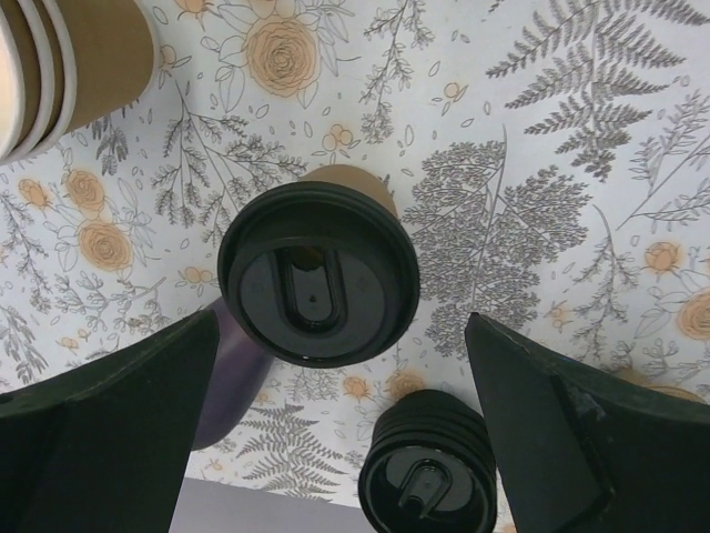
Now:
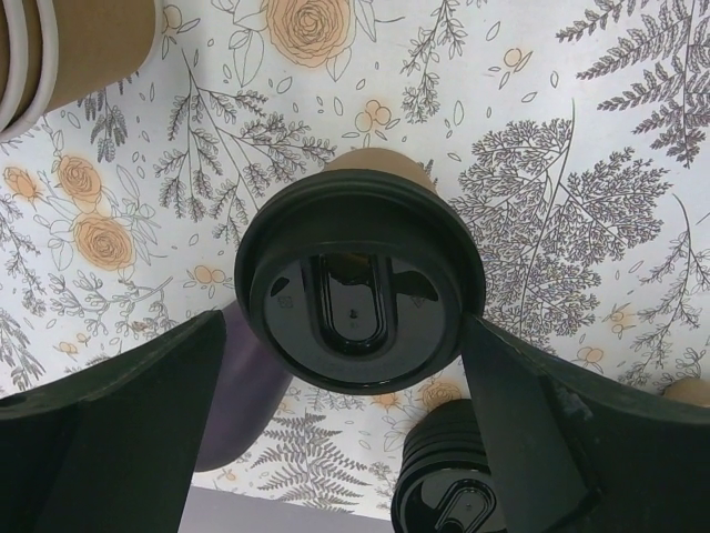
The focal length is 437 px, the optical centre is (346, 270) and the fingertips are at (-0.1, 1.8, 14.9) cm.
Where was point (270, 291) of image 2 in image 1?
[244, 279]
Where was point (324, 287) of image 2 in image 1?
[288, 276]
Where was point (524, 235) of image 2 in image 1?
[470, 240]
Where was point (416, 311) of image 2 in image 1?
[361, 295]
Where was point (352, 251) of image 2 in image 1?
[308, 245]
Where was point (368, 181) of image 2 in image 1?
[324, 191]
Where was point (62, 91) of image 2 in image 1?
[78, 117]
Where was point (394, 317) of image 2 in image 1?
[344, 301]
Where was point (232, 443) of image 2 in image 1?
[216, 423]
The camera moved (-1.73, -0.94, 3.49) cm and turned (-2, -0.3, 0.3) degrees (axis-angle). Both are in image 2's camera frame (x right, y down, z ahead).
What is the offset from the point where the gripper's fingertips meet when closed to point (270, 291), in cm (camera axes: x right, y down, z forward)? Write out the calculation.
Match in image 1: (244, 279)
Lens distortion: small
Corrected for the turn = (244, 279) rotated by (2, 0.3, -0.3) degrees = (246, 264)
Disparity in y = 264 - 291 = -27 px
Pixels from centre = 264 - 270 = -6 px
Depth = (focal length × move down - pixels from centre × move ahead) / disparity = (437 × (-0.94) - (-6) × 3.49) / (-27) = (-410.78 - (-20.94)) / (-27) = -389.84 / (-27) = 14.4 cm
Right of the camera = (x - centre x) × depth / focal length = (270 - 346) × 14.4 / 437 = -2.5 cm
Down from the camera = (y - centre y) × depth / focal length = (291 - 270) × 14.4 / 437 = 0.7 cm
From the fingertips = (right, down, depth) - fingertips = (-2.5, 0.7, 14.4) - (-0.1, 1.8, 14.9) = (-2.4, -1.1, -0.5) cm
Between the fingers? maybe
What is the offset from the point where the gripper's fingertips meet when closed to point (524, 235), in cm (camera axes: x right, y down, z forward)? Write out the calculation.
Match in image 1: (470, 240)
Lens distortion: small
Corrected for the turn = (470, 240) rotated by (2, 0.3, -0.3) degrees = (473, 224)
Disparity in x = 473 - 524 = -51 px
Pixels from centre = 473 - 346 = 127 px
Depth = (focal length × move right - pixels from centre × move ahead) / disparity = (437 × (-1.73) - 127 × 3.49) / (-51) = (-756.01 - 443.23) / (-51) = -1199.24 / (-51) = 23.5 cm
Right of the camera = (x - centre x) × depth / focal length = (524 - 346) × 23.5 / 437 = 9.6 cm
Down from the camera = (y - centre y) × depth / focal length = (235 - 270) × 23.5 / 437 = -1.9 cm
From the fingertips = (right, down, depth) - fingertips = (9.6, -1.9, 23.5) - (-0.1, 1.8, 14.9) = (9.7, -3.7, 8.6) cm
Between the fingers? no
